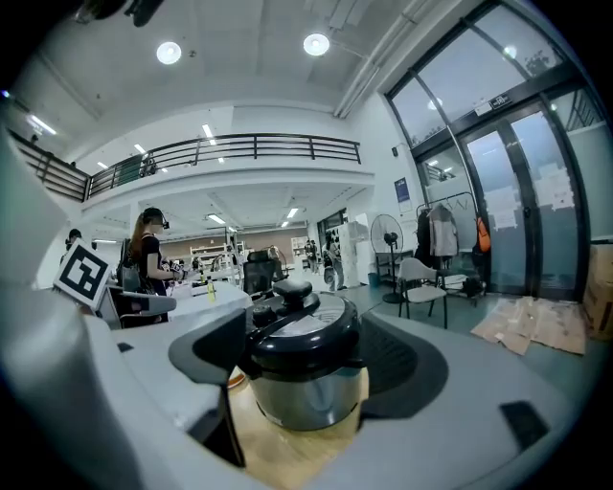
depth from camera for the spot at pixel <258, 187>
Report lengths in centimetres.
Its depth is about 273.6cm.

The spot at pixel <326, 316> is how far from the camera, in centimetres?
The depth is 21.7cm.

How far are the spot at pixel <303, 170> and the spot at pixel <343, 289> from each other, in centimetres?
roughly 280.2cm

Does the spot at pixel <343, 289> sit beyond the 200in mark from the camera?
no

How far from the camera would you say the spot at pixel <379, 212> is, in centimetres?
Looks like 319.2cm.

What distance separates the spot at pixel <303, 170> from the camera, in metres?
Around 2.779m.

